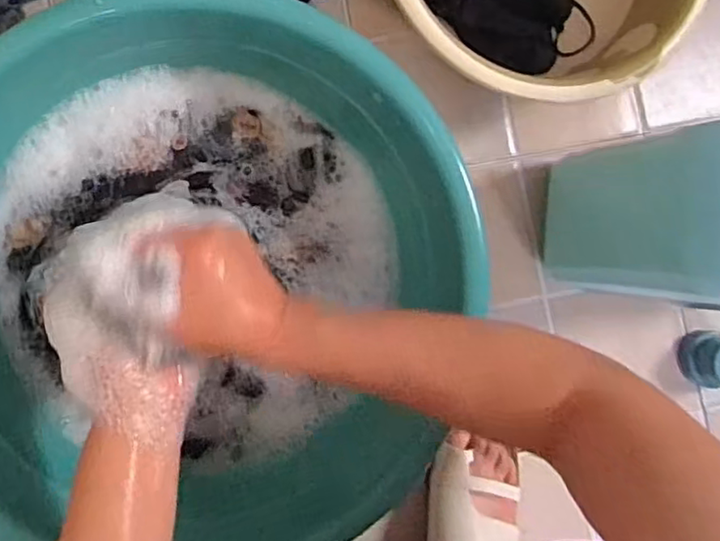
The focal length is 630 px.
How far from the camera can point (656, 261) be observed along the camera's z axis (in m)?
0.498

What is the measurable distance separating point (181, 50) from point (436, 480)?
466mm

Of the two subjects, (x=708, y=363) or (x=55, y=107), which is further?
(x=708, y=363)

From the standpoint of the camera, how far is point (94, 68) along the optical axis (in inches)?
19.05

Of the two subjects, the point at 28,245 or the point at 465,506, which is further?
the point at 465,506

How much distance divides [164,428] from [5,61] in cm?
28.1

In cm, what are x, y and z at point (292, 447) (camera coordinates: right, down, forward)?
(-6.1, 15.1, 57.4)

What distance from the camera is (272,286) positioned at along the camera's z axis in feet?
1.373

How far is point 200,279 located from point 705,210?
0.353 m

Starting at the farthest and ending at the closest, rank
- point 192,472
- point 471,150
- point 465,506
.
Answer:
point 471,150, point 465,506, point 192,472

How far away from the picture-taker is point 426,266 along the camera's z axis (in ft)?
1.724

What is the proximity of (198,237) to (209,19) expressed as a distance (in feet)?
0.668

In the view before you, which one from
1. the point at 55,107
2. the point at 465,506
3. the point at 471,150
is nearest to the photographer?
the point at 55,107

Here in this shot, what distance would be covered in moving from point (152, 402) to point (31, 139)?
0.260m

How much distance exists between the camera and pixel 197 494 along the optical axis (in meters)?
0.553

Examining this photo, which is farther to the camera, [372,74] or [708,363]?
[708,363]

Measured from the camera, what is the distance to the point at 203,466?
0.558 meters

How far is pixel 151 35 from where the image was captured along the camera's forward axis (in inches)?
18.56

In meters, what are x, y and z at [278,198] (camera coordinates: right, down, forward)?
(-0.077, -0.068, 0.571)

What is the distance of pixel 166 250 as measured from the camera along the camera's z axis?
1.183 ft

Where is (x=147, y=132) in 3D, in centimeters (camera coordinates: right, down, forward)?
(-18.0, -11.7, 50.8)

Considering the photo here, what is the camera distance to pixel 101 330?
37.0cm

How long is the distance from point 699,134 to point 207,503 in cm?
48.1
